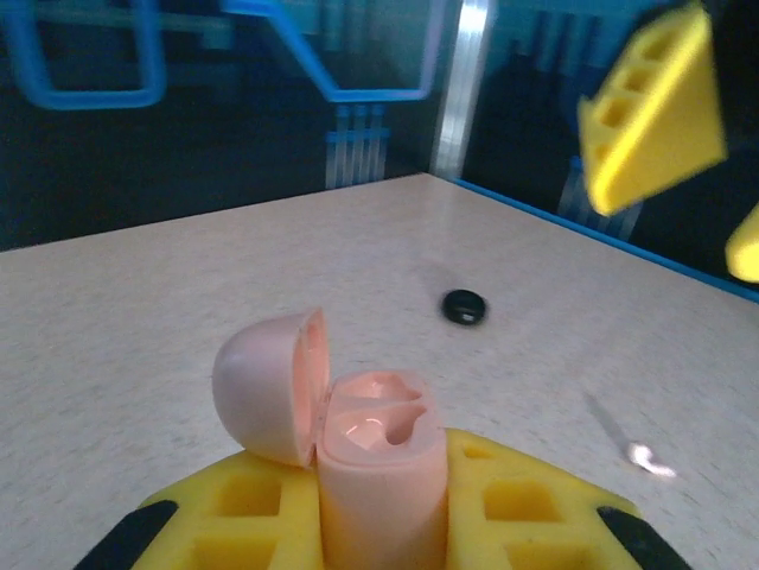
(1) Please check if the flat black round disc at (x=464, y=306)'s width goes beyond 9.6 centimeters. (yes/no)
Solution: No
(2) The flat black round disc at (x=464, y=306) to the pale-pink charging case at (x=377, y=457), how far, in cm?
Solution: 40.5 centimeters
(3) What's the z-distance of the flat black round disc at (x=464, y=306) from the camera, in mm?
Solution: 459 millimeters
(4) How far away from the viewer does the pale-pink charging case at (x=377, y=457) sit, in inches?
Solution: 2.5 inches
